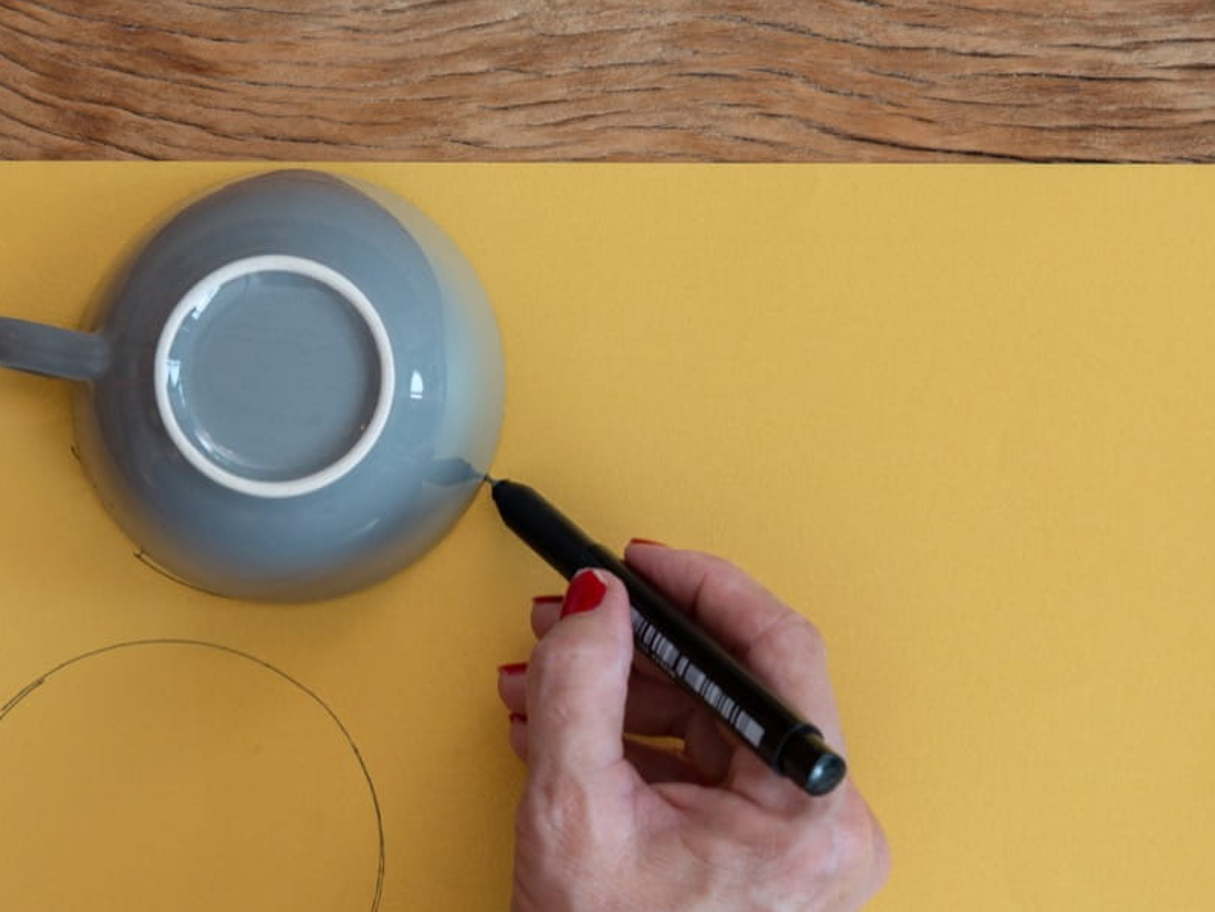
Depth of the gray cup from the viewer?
about 44.1 cm
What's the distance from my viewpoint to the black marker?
about 43.5 cm
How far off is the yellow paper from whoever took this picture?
about 48.3 cm
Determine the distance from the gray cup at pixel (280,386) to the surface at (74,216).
about 8.0 cm
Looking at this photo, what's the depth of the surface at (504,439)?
about 48.1 cm
